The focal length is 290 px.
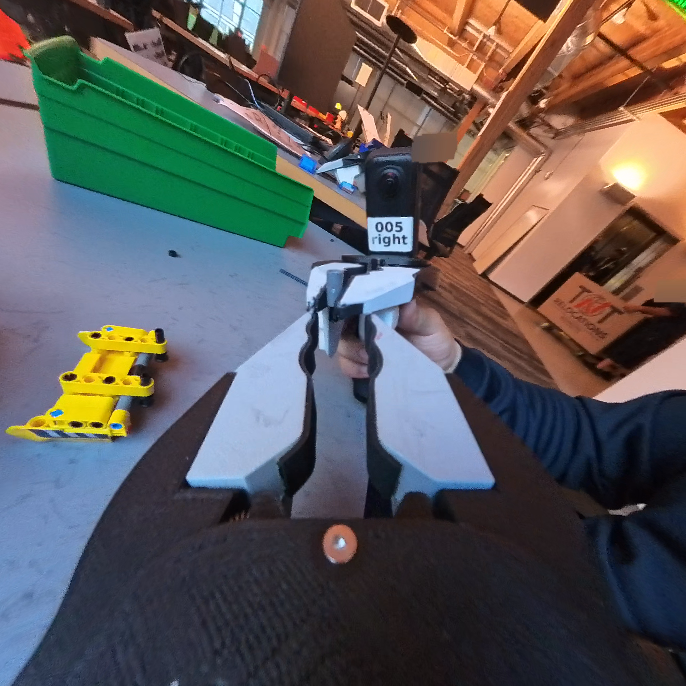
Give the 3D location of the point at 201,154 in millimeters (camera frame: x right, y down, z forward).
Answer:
(-162, -216, 330)

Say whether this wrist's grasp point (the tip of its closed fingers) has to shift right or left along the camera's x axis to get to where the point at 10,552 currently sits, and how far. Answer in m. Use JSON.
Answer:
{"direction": "left", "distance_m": 0.131}

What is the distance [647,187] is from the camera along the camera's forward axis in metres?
4.025

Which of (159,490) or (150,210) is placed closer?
(159,490)

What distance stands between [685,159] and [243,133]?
6071 millimetres

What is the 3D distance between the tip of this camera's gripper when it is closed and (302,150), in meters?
0.727

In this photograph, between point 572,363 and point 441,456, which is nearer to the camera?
point 441,456

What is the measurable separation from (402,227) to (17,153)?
16.38 inches

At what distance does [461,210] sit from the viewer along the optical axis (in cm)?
263.9

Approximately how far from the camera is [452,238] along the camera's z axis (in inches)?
119.66

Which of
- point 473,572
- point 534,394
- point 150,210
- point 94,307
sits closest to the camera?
point 473,572

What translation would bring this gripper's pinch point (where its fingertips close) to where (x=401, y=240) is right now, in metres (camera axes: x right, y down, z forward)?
(0.052, -0.076, 0.101)

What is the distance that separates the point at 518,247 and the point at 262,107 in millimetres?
5299

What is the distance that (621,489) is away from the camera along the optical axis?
11.19 inches

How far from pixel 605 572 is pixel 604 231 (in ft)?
20.210

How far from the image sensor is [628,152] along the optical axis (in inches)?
156.76

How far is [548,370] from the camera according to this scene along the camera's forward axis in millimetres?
3251

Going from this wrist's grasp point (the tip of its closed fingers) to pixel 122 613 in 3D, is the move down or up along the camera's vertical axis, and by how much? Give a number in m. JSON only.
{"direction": "down", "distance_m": 0.055}

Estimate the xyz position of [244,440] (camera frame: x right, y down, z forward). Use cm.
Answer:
(-2.5, 2.5, 7.2)

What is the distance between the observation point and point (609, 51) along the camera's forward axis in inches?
151.06

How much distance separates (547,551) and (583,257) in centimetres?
634.7

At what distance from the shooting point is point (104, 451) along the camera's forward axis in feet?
0.503

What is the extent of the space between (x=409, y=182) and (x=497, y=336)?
3510mm

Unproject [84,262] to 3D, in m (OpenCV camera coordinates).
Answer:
(-0.217, -0.067, 0.241)

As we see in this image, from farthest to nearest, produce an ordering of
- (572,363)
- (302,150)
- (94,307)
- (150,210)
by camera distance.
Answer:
(572,363)
(302,150)
(150,210)
(94,307)

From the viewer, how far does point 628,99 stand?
3811 millimetres

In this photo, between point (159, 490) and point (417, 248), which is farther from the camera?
point (417, 248)
